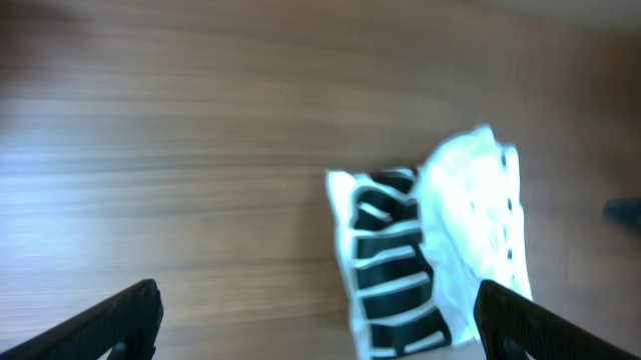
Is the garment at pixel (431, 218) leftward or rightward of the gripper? right
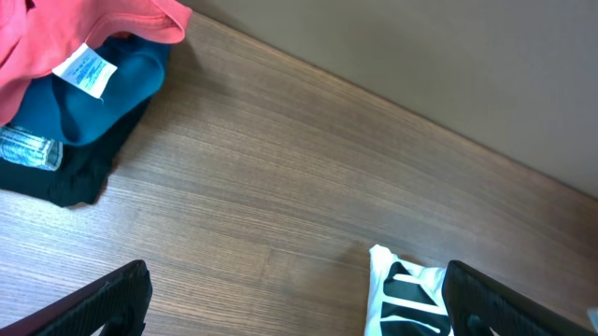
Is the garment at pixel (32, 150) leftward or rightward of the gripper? left
